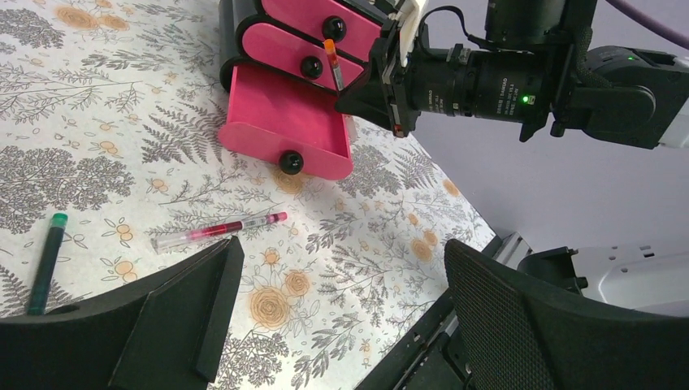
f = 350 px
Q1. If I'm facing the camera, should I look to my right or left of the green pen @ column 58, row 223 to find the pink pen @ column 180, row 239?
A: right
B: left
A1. B: left

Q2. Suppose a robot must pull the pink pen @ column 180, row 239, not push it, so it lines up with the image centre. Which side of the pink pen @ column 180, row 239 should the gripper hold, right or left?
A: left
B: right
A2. B: right

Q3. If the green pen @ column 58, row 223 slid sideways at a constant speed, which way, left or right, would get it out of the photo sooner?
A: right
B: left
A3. B: left

